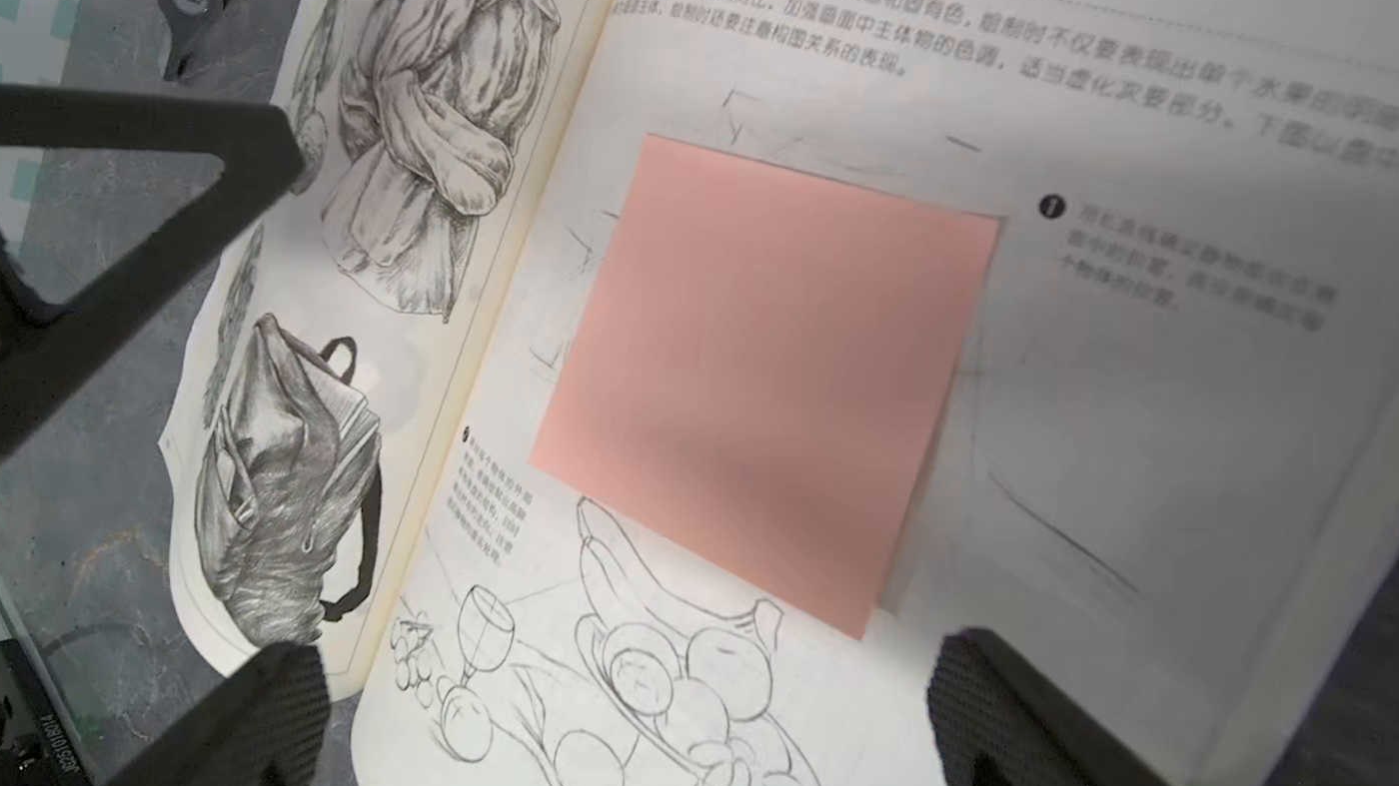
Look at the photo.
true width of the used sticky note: 0.09 m.
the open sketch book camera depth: 0.12 m.
